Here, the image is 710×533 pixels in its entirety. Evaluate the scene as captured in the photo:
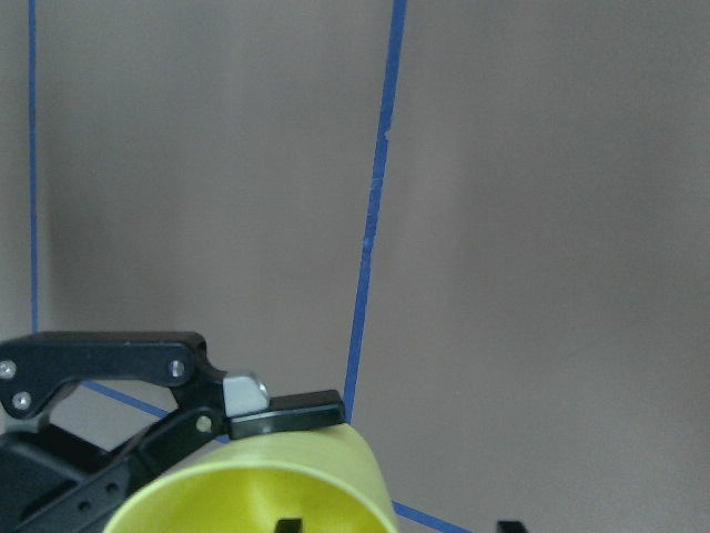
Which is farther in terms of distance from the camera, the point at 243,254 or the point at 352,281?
the point at 243,254

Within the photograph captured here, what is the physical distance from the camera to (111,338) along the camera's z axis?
0.574 feet

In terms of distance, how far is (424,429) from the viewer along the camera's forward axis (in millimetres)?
394

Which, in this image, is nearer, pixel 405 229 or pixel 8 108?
pixel 405 229

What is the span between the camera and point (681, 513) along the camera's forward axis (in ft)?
1.067

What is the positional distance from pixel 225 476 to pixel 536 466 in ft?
0.861

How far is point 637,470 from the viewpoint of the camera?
0.333 m

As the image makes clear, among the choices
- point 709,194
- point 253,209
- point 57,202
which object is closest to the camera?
point 709,194

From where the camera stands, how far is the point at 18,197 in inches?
22.17

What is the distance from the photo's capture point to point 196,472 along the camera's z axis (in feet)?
0.441

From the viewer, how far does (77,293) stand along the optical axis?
1.794 ft

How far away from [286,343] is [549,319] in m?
0.214

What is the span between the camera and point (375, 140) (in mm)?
377

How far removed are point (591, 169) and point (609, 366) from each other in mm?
127

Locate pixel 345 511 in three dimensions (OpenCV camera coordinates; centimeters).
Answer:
(-0.4, 9.0, 18.6)

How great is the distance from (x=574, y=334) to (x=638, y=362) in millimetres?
41

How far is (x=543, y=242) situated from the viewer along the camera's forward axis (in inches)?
13.30

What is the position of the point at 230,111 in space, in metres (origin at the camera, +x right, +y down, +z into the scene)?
(-0.105, -0.128, 0.428)

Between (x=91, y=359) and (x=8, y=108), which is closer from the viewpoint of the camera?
(x=91, y=359)

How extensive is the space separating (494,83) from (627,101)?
8.1 cm

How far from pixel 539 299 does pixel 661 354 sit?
0.079m

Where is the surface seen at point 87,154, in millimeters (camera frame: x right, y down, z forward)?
(-267, -109, 509)

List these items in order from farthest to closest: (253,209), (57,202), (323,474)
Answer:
1. (57,202)
2. (253,209)
3. (323,474)
